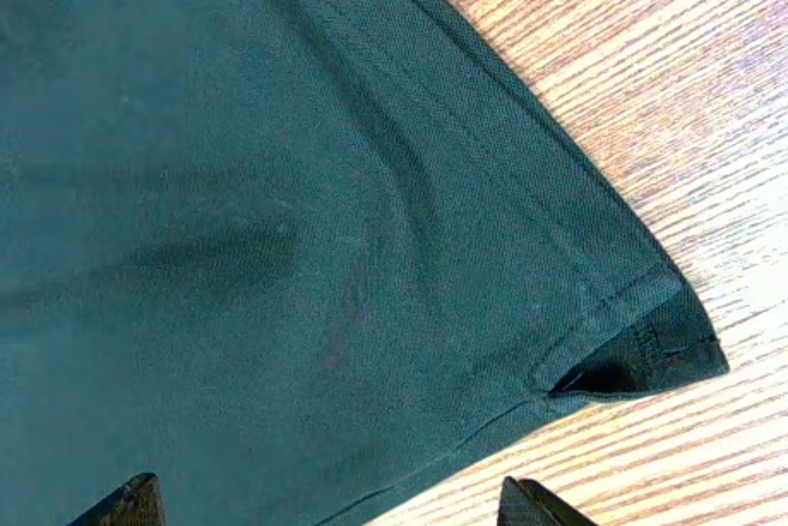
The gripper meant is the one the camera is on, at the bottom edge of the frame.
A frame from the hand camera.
> how far is the cloth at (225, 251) off the gripper centerline, left or right in centimetres? Leave out the unit. Positive means right.
-4.2
> Depth reading at the cloth in centimetres? Leave out the unit.
19.3
